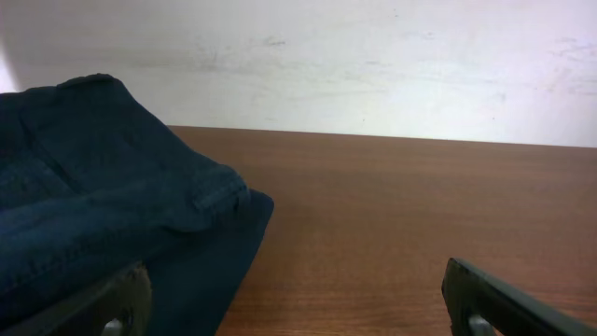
Query: Is the navy fabric at (117, 200) right of the gripper or left of it? Return JSON.
Result: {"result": "left"}
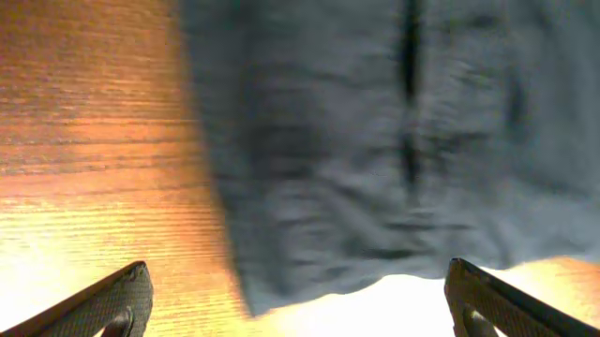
Query: Is the navy fabric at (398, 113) right of the gripper or left of it? Return JSON.
Result: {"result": "right"}
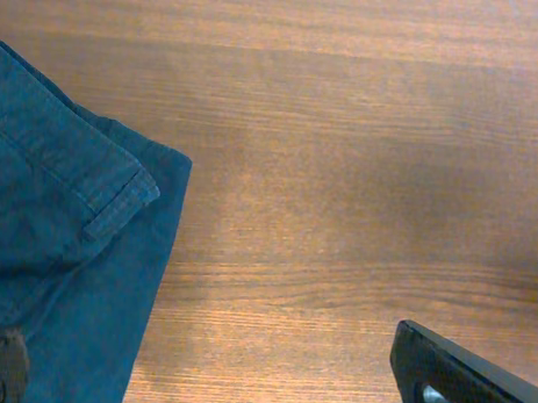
Query: Is the blue fabric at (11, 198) right of the gripper or left of it? Return JSON.
Result: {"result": "left"}
